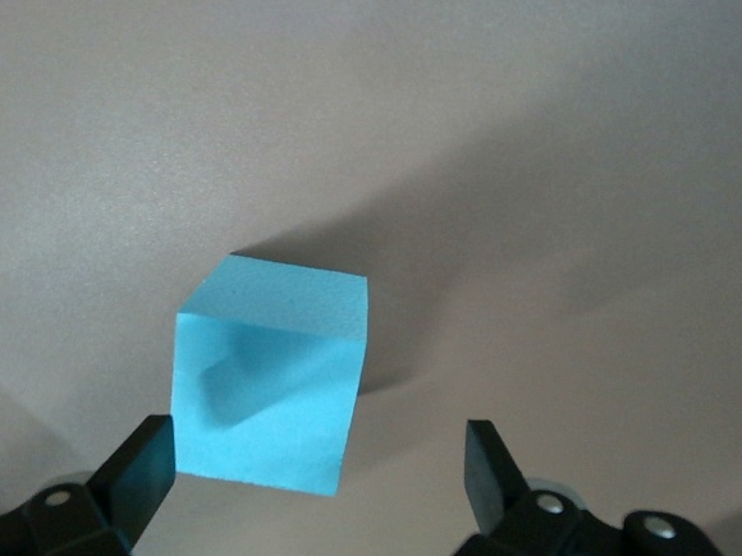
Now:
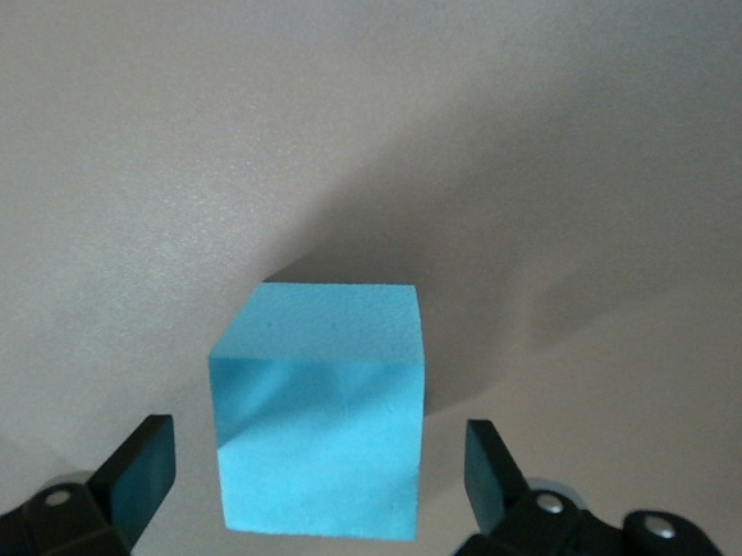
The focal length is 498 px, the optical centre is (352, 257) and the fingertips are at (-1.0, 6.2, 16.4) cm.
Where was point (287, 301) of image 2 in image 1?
[251, 273]
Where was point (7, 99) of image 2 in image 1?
[9, 42]
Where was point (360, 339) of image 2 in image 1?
[313, 315]
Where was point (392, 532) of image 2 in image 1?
[316, 486]
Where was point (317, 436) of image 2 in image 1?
[263, 394]
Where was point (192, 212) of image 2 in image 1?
[174, 180]
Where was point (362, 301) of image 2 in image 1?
[319, 283]
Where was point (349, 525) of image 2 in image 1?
[279, 477]
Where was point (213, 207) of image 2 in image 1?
[194, 178]
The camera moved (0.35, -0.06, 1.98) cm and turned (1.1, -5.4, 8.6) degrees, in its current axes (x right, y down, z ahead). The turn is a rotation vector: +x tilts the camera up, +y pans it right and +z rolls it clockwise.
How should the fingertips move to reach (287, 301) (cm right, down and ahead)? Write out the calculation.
Same point in image 1: (251, 273)
Lens distortion: small
Corrected for the turn = (251, 273) rotated by (-1.1, 5.4, -8.6) degrees = (303, 294)
Disparity in x = 303 - 287 = 16 px
Pixels from centre = 303 - 352 = -49 px
Depth = (focal length * move right - pixels from centre * move ahead) / disparity = (498 * 0.35 - (-49) * 1.98) / 16 = (174.3 - (-97.02)) / 16 = 271.32 / 16 = 17.0 cm
Right of the camera = (x - centre x) * depth / focal length = (287 - 352) * 17.0 / 498 = -2.2 cm
Down from the camera = (y - centre y) * depth / focal length = (301 - 257) * 17.0 / 498 = 1.5 cm
Offset = (right, down, depth) - fingertips = (-2.2, 1.5, 17.0) - (-1.0, 6.2, 16.4) = (-1.2, -4.7, 0.6) cm
Would the fingertips close on that exact spot? no
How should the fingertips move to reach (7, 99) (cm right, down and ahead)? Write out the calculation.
Same point in image 1: (9, 42)
Lens distortion: small
Corrected for the turn = (9, 42) rotated by (-1.1, 5.4, -8.6) degrees = (51, 112)
Disparity in x = 51 - 7 = 44 px
Pixels from centre = 51 - 352 = -301 px
Depth = (focal length * move right - pixels from centre * move ahead) / disparity = (498 * 0.35 - (-301) * 1.98) / 44 = (174.3 - (-595.98)) / 44 = 770.28 / 44 = 17.5 cm
Right of the camera ~ -12.3 cm
Down from the camera ~ -5.6 cm
Offset = (right, down, depth) - fingertips = (-12.3, -5.6, 17.5) - (-1.0, 6.2, 16.4) = (-11.3, -11.8, 1.1) cm
Would the fingertips close on that exact spot? no
